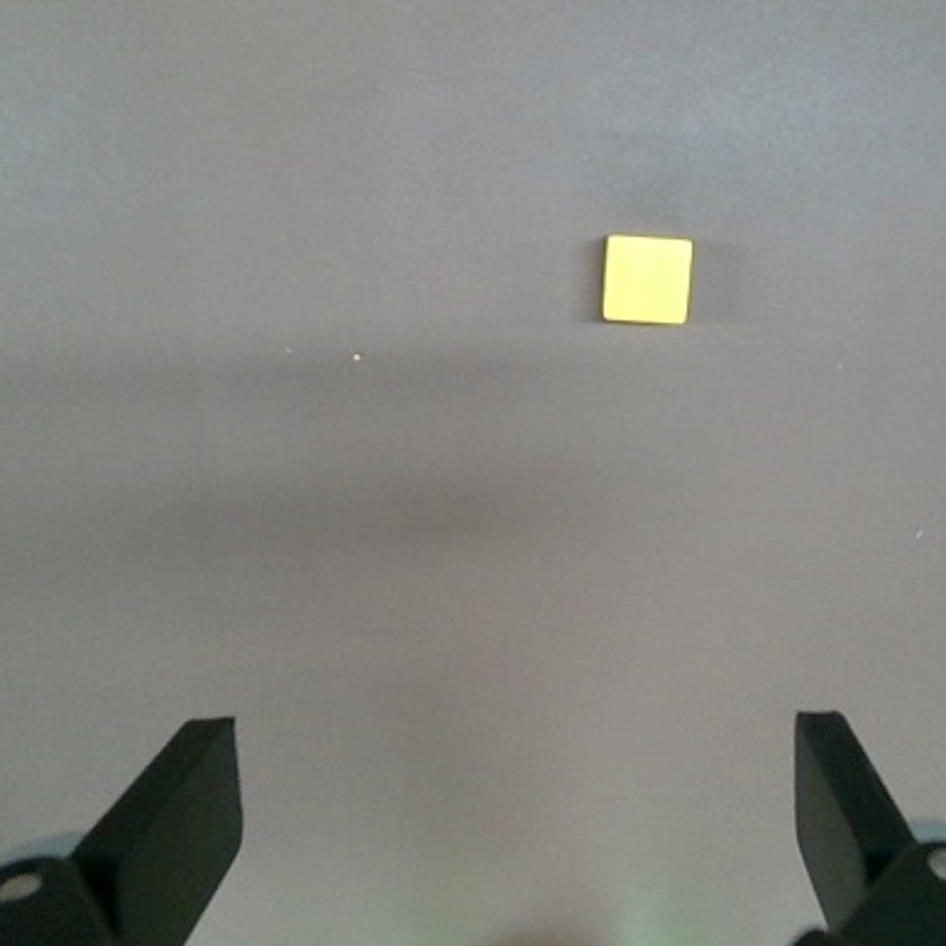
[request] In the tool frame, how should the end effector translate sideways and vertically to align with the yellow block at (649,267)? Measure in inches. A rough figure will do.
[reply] right: 2, up: 3
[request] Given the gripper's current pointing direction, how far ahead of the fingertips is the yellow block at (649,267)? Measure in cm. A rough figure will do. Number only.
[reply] 41
